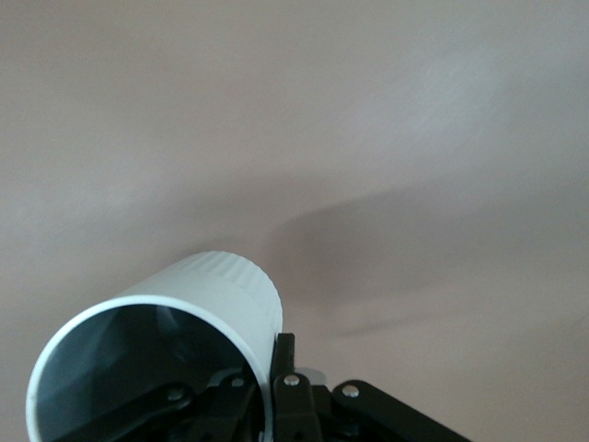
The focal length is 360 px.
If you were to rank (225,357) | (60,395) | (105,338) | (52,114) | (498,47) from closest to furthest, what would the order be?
(60,395) < (105,338) < (225,357) < (498,47) < (52,114)

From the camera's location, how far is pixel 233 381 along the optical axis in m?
0.12

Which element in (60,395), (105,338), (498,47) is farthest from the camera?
(498,47)

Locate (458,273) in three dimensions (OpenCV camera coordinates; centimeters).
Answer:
(12.6, 3.9, 27.7)

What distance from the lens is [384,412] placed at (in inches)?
3.89

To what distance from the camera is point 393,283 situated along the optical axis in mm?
282

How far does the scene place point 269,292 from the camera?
0.20m

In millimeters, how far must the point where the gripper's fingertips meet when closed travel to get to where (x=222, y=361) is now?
57

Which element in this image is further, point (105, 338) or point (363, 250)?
point (363, 250)

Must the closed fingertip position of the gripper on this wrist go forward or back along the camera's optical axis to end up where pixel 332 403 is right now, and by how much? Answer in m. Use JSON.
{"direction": "back", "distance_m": 0.054}

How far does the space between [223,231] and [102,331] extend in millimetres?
135

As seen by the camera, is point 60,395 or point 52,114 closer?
point 60,395

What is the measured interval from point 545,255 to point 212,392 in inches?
10.52

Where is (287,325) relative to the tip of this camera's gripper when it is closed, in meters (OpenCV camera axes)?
(0.003, 0.025, 0.130)

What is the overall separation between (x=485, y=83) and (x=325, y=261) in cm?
17.4

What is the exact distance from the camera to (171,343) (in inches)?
7.92

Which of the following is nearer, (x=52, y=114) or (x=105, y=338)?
(x=105, y=338)

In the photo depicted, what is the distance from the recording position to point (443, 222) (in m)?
0.27

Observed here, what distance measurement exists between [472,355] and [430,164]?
0.524 ft

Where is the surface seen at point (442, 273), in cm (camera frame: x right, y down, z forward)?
(11.4, 4.0, 27.8)

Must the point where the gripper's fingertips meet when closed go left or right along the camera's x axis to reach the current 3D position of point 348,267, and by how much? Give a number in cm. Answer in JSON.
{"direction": "right", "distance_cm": 5.2}

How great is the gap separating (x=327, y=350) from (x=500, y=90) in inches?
9.34

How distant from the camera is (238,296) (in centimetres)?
15.5

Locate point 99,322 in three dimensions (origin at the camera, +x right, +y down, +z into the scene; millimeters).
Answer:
(-85, 43, 153)

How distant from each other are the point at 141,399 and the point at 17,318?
10.59 inches

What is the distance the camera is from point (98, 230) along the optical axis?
281 mm

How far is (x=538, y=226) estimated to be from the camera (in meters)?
0.27
